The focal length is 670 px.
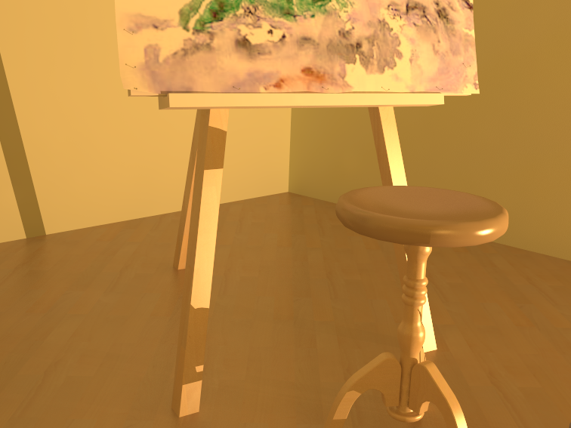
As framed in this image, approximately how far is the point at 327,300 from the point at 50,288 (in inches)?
37.6

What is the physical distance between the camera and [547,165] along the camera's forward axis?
2.86m

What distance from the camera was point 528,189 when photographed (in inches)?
116

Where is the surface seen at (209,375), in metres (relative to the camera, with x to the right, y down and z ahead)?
(-0.20, 0.42, 1.78)

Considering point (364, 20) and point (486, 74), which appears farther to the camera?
point (486, 74)

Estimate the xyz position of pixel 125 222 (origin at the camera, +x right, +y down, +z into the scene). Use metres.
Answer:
(-0.76, 0.04, 3.22)

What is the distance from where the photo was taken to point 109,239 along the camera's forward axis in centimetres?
294

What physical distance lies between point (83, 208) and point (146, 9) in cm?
181

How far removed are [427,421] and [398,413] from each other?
6.8 inches

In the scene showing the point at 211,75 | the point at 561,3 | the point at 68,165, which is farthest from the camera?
the point at 68,165

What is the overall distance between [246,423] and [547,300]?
1.33m

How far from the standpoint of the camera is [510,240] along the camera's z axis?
3040mm

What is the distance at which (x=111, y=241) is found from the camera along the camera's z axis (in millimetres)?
2905

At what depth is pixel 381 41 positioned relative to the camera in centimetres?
175

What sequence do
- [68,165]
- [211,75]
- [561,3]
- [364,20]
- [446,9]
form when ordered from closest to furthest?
[211,75] < [364,20] < [446,9] < [561,3] < [68,165]

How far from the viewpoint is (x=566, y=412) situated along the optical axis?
5.40ft

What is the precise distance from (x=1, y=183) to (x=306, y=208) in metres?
1.53

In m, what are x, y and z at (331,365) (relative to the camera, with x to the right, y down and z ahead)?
(0.13, 0.41, 1.85)

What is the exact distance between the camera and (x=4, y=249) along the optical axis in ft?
9.04

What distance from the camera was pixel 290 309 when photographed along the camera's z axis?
223 centimetres

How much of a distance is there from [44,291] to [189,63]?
1192 millimetres

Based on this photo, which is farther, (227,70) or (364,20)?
(364,20)

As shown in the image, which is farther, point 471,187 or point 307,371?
point 471,187
